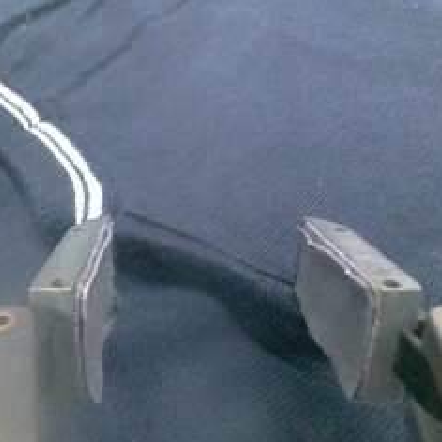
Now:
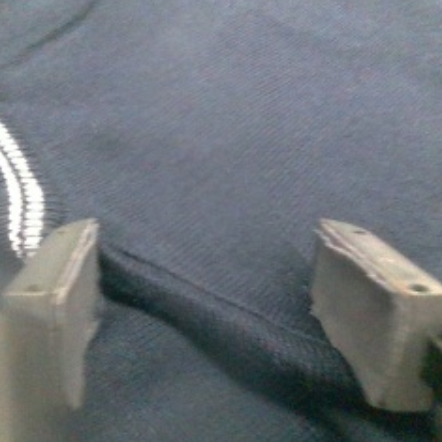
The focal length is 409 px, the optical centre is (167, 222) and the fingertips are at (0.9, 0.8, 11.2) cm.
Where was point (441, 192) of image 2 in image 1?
out of view
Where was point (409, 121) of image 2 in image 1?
[420, 121]
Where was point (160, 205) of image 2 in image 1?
[202, 195]
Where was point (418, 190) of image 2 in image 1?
[429, 181]
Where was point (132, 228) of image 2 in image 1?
[180, 213]
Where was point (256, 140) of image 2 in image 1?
[282, 143]
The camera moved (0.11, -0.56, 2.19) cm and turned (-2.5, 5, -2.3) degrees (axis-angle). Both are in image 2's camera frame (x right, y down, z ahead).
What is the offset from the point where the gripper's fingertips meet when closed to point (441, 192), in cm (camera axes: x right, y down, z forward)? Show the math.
In image 1: out of view, so can't triangulate
Estimated depth ≈ 13.4 cm
Right of the camera = (x - centre x) * depth / focal length = (441 - 167) * 13.4 / 409 = 9.0 cm
Down from the camera = (y - centre y) * depth / focal length = (192 - 222) * 13.4 / 409 = -1.0 cm
Offset = (right, down, depth) - fingertips = (9.0, -1.0, 13.4) - (0.9, 0.8, 11.2) = (8.1, -1.8, 2.2) cm
If I closed now, would that point be between the fingertips? no
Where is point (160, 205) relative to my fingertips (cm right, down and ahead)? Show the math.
In image 1: (202, 195)
Lens distortion: too large to triangulate
Estimated depth ≈ 12.5 cm
Right of the camera = (x - centre x) * depth / focal length = (160 - 167) * 12.5 / 409 = -0.2 cm
Down from the camera = (y - centre y) * depth / focal length = (205 - 222) * 12.5 / 409 = -0.5 cm
Offset = (right, down, depth) - fingertips = (-0.2, -0.5, 12.5) - (0.9, 0.8, 11.2) = (-1.1, -1.3, 1.3) cm
If I closed now, would that point be between the fingertips? no
